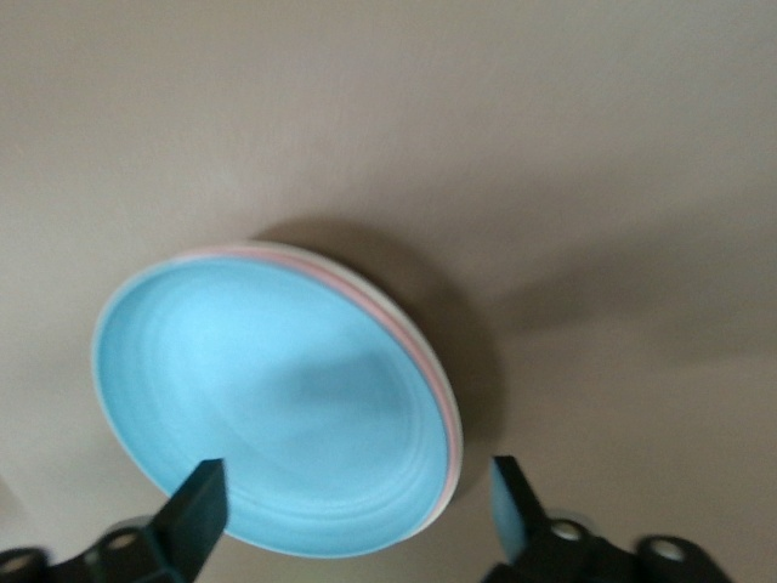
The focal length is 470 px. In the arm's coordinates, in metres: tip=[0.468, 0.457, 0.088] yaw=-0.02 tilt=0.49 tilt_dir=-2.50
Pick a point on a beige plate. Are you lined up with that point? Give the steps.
Beige plate: pixel (442, 396)
Where the gripper would land: (418, 373)
Error right in the image ~ 0.014 m
Error up in the image ~ -0.004 m
Image right, in the arm's axes = (cos(yaw), sin(yaw)) = (cos(-0.02), sin(-0.02)) = (1.000, -0.020)
Image up, in the arm's axes = (-sin(yaw), cos(yaw)) = (0.020, 1.000)
Move = error right * image right + error up * image up = 0.014 * (1.000, -0.020) + (-0.004) * (0.020, 1.000) = (0.014, -0.004) m
Goal = tip + move = (0.468, 0.457) + (0.014, -0.004) = (0.482, 0.453) m
Length of the move = sqrt(0.014**2 + (-0.004)**2) = 0.015 m
Lined up (within 0.02 m)? 0.015 < 0.02, so yes
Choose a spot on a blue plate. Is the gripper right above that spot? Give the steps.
Blue plate: pixel (273, 401)
Where the gripper would land: (418, 373)
Error right in the image ~ -0.084 m
Error up in the image ~ -0.039 m
Image right, in the arm's axes = (cos(yaw), sin(yaw)) = (cos(-0.02), sin(-0.02)) = (1.000, -0.020)
Image up, in the arm's axes = (-sin(yaw), cos(yaw)) = (0.020, 1.000)
Move = error right * image right + error up * image up = -0.084 * (1.000, -0.020) + (-0.039) * (0.020, 1.000) = (-0.085, -0.037) m
Goal = tip + move = (0.468, 0.457) + (-0.085, -0.037) = (0.383, 0.420) m
Length of the move = sqrt((-0.085)**2 + (-0.037)**2) = 0.093 m
Lined up (within 0.02 m)? 0.093 >= 0.02, so no
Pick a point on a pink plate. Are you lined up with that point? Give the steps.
Pink plate: pixel (427, 364)
Where the gripper would land: (418, 373)
Error right in the image ~ 0.007 m
Error up in the image ~ 0.010 m
Image right, in the arm's axes = (cos(yaw), sin(yaw)) = (cos(-0.02), sin(-0.02)) = (1.000, -0.020)
Image up, in the arm's axes = (-sin(yaw), cos(yaw)) = (0.020, 1.000)
Move = error right * image right + error up * image up = 0.007 * (1.000, -0.020) + 0.010 * (0.020, 1.000) = (0.007, 0.010) m
Goal = tip + move = (0.468, 0.457) + (0.007, 0.010) = (0.475, 0.467) m
Length of the move = sqrt(0.007**2 + 0.010**2) = 0.012 m
Lined up (within 0.02 m)? 0.012 < 0.02, so yes
